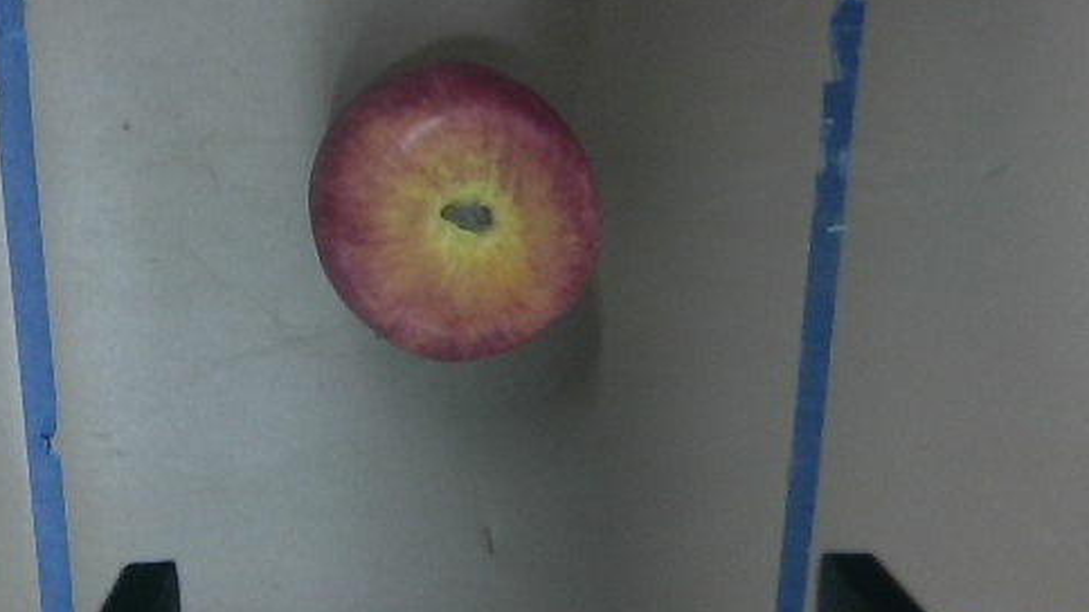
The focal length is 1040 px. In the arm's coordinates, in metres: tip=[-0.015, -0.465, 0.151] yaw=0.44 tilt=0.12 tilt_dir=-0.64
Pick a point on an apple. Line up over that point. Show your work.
Apple: at (453, 185)
Where the gripper would land: (441, 355)
Error right in the picture: about 0.003 m
Error up in the picture: about 0.043 m
Picture right, in the arm's axes = (cos(yaw), sin(yaw)) = (cos(0.44), sin(0.44)) = (0.905, 0.426)
Picture up, in the arm's axes = (-sin(yaw), cos(yaw)) = (-0.426, 0.905)
Move = error right * picture right + error up * picture up = 0.003 * (0.905, 0.426) + 0.043 * (-0.426, 0.905) = (-0.016, 0.040) m
Goal = tip + move = (-0.015, -0.465) + (-0.016, 0.040) = (-0.031, -0.425) m
Distance to move = sqrt((-0.016)^2 + 0.040^2) = 0.043 m
Lined up already (within 0.02 m)? 0.043 >= 0.02, so no
